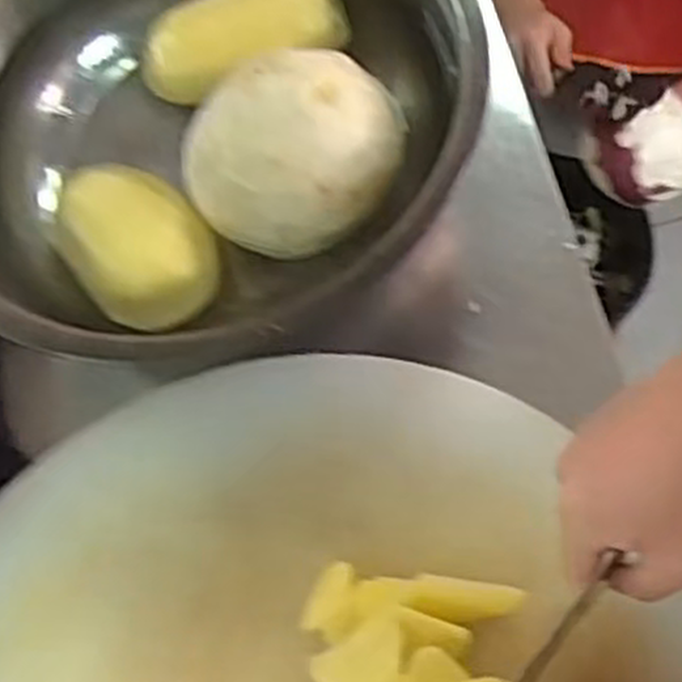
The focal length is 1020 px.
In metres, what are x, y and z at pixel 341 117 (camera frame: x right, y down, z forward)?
(0.001, -0.129, 0.592)

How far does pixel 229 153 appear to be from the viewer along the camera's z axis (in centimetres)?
60.3

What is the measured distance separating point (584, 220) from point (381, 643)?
95.1 centimetres

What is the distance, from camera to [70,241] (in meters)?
0.650

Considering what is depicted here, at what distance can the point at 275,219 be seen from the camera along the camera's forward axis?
60.4cm

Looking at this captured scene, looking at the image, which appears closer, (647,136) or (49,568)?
(49,568)

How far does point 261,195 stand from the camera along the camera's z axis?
59.9cm

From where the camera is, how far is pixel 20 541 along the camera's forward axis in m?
0.588

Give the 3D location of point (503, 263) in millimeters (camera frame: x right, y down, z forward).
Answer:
(106, -50, 655)

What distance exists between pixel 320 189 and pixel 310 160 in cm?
1.8

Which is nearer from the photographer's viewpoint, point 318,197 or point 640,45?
point 318,197

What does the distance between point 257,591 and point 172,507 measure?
0.068 meters

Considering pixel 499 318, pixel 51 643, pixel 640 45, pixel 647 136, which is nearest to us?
pixel 51 643

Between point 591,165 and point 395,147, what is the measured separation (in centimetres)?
50.3

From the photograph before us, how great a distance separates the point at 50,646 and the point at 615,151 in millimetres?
733

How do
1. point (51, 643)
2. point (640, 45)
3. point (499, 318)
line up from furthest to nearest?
point (640, 45), point (499, 318), point (51, 643)

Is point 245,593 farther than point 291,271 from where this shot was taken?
No

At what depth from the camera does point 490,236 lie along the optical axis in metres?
0.667

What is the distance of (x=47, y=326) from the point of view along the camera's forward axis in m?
0.572

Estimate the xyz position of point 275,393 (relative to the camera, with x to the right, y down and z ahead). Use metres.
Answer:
(-0.036, 0.030, 0.604)

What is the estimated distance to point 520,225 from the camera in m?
0.667

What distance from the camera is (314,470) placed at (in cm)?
58.8

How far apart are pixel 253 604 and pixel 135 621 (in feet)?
0.204
